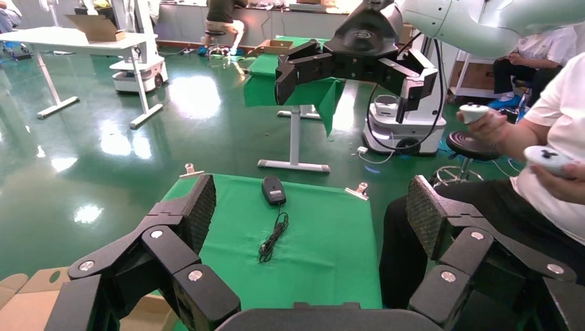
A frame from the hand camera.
- Quick check: how far is the black mouse at (x=274, y=190) from the spot at (x=249, y=213)? (in m) Roughly is fine.
- ~0.10 m
- Quick check: how far is the spot at (x=451, y=258) from the spot at (x=394, y=154)? (in m) Roughly is fine.
- ~2.34 m
- Quick check: how far is the spot at (x=404, y=132) from the spot at (x=455, y=208)? (in m) Roughly is fine.
- ~2.30 m
- Quick check: how far is the spot at (x=347, y=255) from the spot at (x=263, y=302)? (in m) Roughly is fine.
- ~0.22 m
- how far away is the black mouse at (x=274, y=190) from the camera in this shot
(in m) Roughly is fine.
- ~0.84 m
- Is the spot at (x=263, y=302) at less than 0.4 m from the camera?
- no
- does the spot at (x=404, y=132) exceed 3 m in distance from the camera
- no
